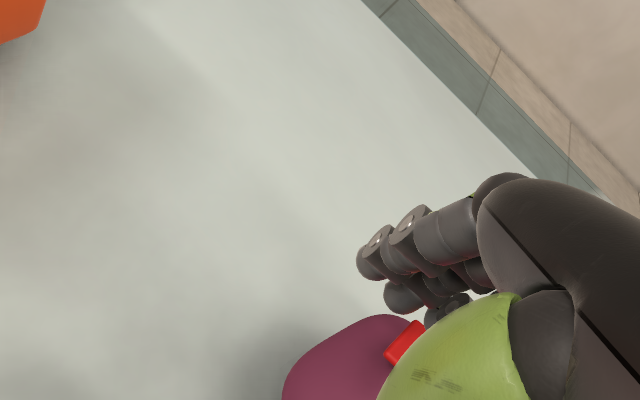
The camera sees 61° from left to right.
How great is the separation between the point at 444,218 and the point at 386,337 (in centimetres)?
12.6

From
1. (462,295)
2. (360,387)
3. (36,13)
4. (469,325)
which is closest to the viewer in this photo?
(469,325)

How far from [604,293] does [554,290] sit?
0.54 inches

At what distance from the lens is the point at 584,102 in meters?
3.062

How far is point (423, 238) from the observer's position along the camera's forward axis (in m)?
0.159

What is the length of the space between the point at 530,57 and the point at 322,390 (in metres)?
3.164

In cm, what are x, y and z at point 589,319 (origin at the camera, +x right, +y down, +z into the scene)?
(3.8, 1.7, 7.6)

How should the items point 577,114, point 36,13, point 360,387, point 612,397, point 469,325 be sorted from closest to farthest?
point 612,397, point 469,325, point 360,387, point 36,13, point 577,114

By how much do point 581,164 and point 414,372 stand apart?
122.87 inches

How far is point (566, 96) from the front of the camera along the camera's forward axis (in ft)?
10.109

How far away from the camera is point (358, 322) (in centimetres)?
27.6

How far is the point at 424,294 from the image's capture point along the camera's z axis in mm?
197

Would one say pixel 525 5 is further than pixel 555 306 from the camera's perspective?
Yes

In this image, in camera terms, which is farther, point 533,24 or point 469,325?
point 533,24

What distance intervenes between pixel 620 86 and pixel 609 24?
1.152ft

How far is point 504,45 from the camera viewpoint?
3058 millimetres

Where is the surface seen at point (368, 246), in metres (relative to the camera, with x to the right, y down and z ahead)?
(0.017, 0.017, 0.194)

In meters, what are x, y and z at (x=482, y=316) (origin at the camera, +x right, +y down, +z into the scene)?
(0.026, 0.019, 0.088)

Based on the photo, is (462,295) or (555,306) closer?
(555,306)

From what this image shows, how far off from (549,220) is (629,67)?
328.5cm

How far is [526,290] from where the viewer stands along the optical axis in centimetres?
9.7

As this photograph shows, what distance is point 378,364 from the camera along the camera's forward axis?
0.791 feet

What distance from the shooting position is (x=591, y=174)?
2.895 m
